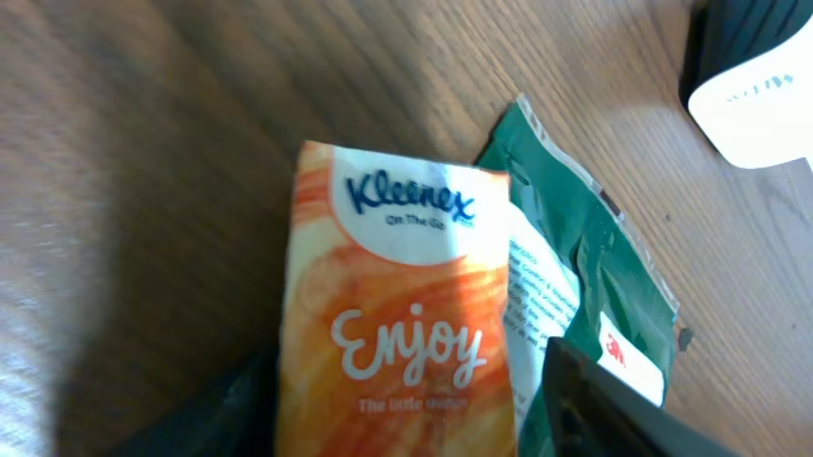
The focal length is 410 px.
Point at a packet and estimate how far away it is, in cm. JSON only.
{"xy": [396, 382], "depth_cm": 7.5}
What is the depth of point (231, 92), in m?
0.101
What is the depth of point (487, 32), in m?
0.155
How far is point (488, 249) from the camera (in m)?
0.089
